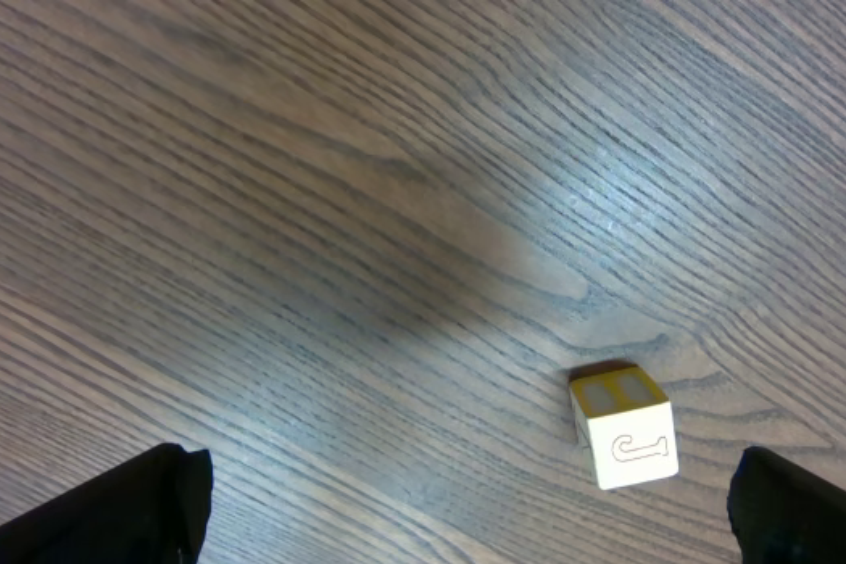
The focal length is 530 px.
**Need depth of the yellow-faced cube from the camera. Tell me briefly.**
From the lens, the yellow-faced cube is about 18.7 centimeters away.

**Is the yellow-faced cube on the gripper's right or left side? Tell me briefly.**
With the gripper as reference, the yellow-faced cube sits to the right.

